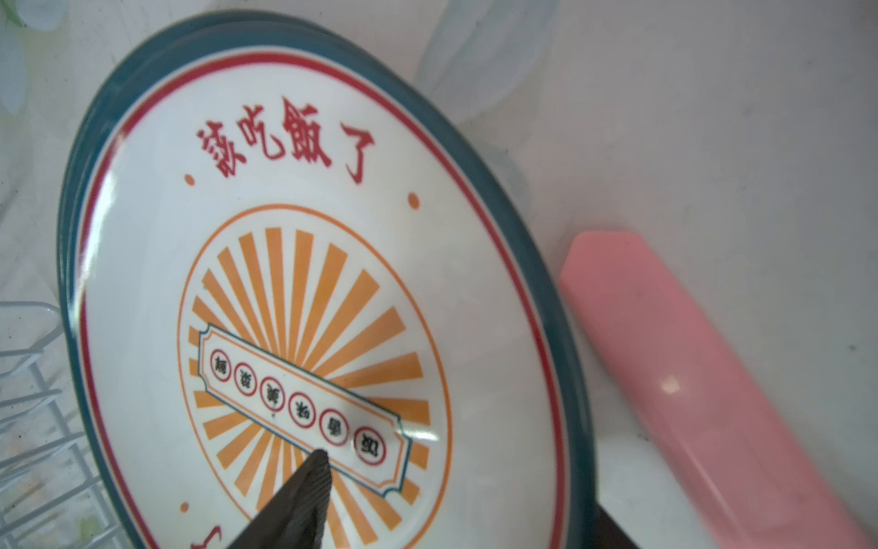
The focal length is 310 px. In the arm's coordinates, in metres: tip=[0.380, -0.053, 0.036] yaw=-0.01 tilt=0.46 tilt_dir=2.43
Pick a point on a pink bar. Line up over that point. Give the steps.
Pink bar: pixel (760, 494)
Where the gripper would land: (426, 466)
Error right in the picture ≈ 0.084 m
Error up in the picture ≈ 0.006 m (measured parallel to the ground, though from here the point appears below the landing spot)
Picture right, in the arm's axes = (cos(yaw), sin(yaw)) = (cos(-0.01), sin(-0.01)) = (1.000, -0.010)
Picture up, in the arm's axes = (-sin(yaw), cos(yaw)) = (0.010, 1.000)
Move = error right · picture right + error up · picture up = 0.084 · (1.000, -0.010) + 0.006 · (0.010, 1.000) = (0.084, 0.005) m
Target = tip + move = (0.380, -0.053) + (0.084, 0.005) = (0.464, -0.048) m
Length of the move = √(0.084² + 0.005²) = 0.084 m
Lined up before the move (within 0.02 m)? 0.084 ≥ 0.02, so no
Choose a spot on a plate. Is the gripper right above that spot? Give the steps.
Plate: pixel (309, 294)
Where the gripper would land: (426, 466)
Error right in the picture ≈ -0.039 m
Error up in the picture ≈ 0.048 m
Picture right, in the arm's axes = (cos(yaw), sin(yaw)) = (cos(-0.01), sin(-0.01)) = (1.000, -0.010)
Picture up, in the arm's axes = (-sin(yaw), cos(yaw)) = (0.010, 1.000)
Move = error right · picture right + error up · picture up = -0.039 · (1.000, -0.010) + 0.048 · (0.010, 1.000) = (-0.039, 0.048) m
Target = tip + move = (0.380, -0.053) + (-0.039, 0.048) = (0.341, -0.005) m
Length of the move = √((-0.039)² + 0.048²) = 0.062 m
Lined up (within 0.02 m)? 0.062 ≥ 0.02, so no
